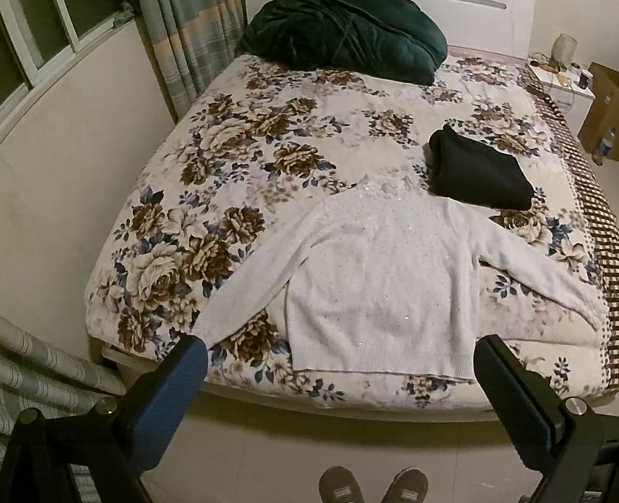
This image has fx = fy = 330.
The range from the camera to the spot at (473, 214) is 0.830 m.
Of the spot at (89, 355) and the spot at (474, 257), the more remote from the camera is the spot at (89, 355).
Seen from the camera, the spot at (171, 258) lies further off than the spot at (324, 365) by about 0.175 m.
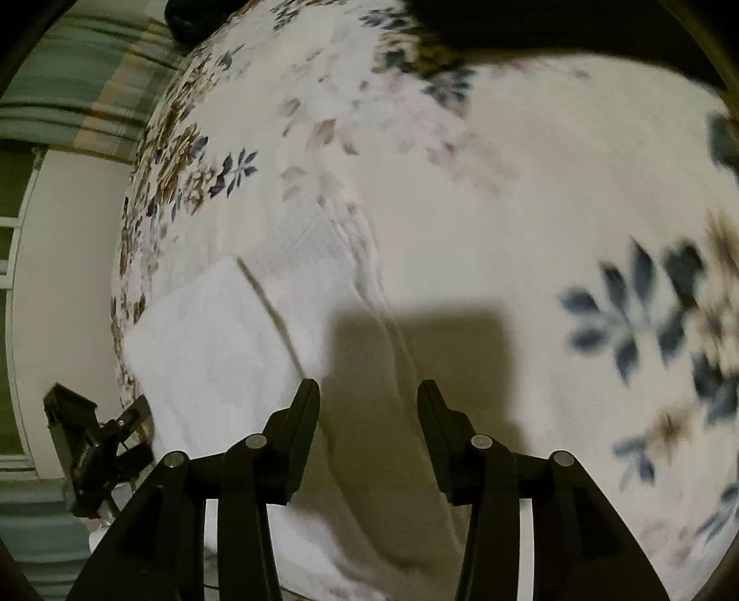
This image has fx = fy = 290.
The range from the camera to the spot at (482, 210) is 0.143 m.
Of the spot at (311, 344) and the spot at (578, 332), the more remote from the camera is the spot at (311, 344).
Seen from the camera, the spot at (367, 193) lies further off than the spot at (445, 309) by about 0.029 m.
